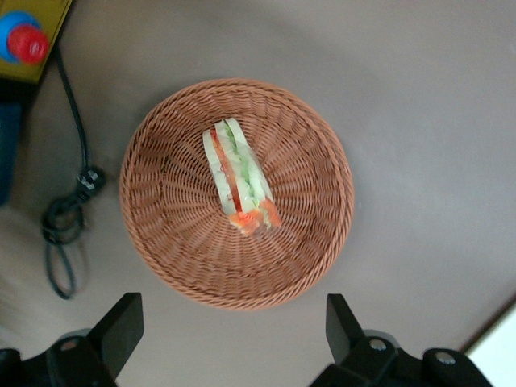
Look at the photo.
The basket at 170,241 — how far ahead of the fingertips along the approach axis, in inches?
~10.9 in.

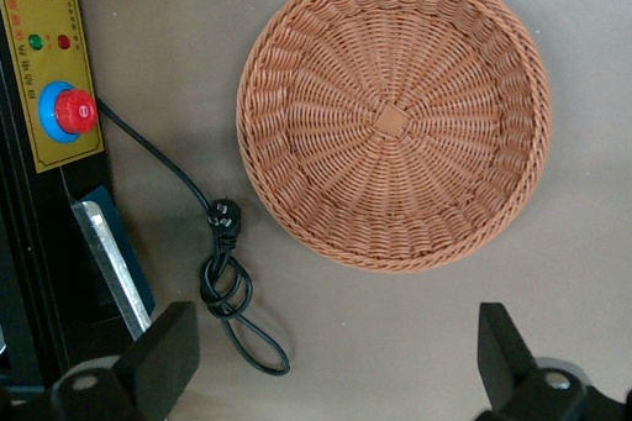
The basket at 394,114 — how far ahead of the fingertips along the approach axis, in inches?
~13.1 in.

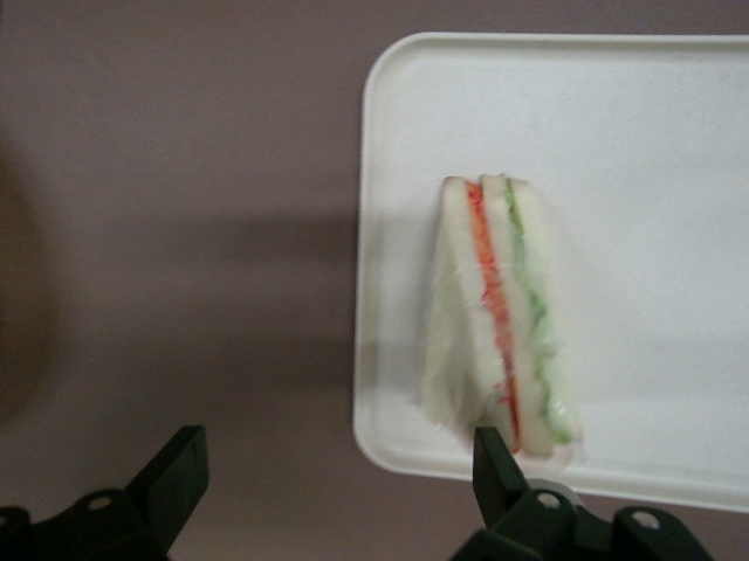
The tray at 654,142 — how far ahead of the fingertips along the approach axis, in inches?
~3.9 in.

